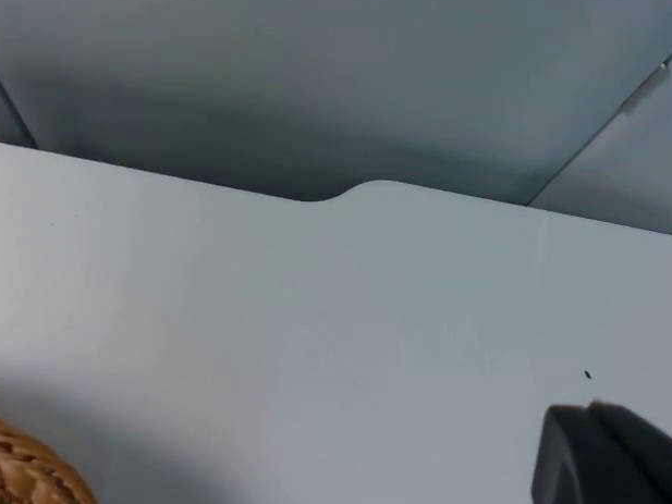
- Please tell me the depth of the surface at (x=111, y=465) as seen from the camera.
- 38.7 centimetres.
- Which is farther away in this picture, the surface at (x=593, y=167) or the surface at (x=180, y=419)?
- The surface at (x=593, y=167).
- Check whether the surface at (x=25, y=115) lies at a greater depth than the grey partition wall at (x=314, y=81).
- Yes.
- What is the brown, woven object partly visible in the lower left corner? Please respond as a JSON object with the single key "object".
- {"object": "basket"}
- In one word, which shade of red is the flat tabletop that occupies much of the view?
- White
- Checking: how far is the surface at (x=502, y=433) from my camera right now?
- 42.4 centimetres.
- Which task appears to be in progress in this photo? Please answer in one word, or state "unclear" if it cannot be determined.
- Unclear
